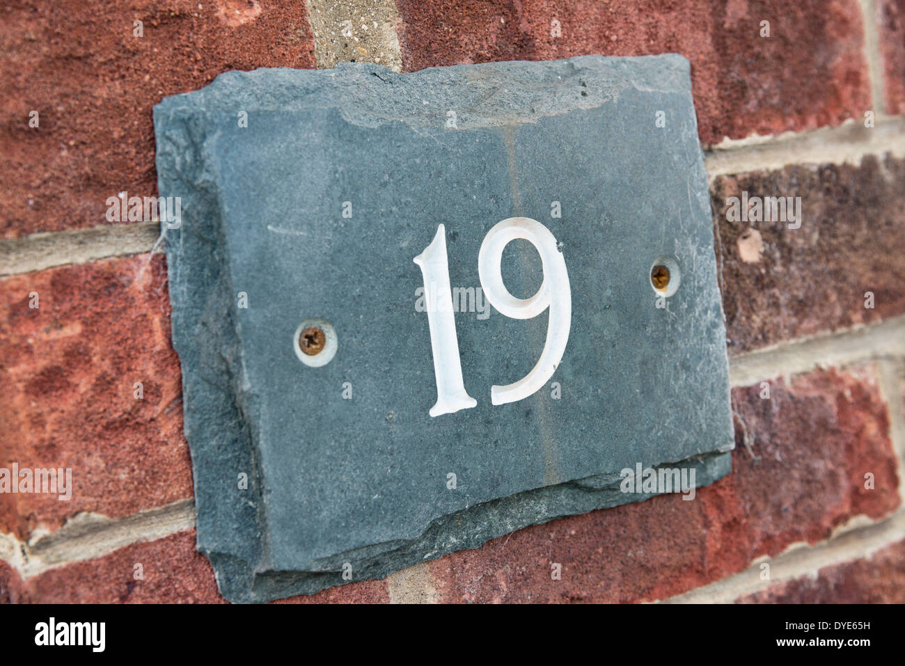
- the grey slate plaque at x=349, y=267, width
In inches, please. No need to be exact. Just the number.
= 8
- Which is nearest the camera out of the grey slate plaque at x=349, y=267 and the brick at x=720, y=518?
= grey slate plaque
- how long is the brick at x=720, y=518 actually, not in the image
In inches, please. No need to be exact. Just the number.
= 8
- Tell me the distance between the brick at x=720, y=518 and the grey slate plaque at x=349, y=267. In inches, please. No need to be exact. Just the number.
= 8
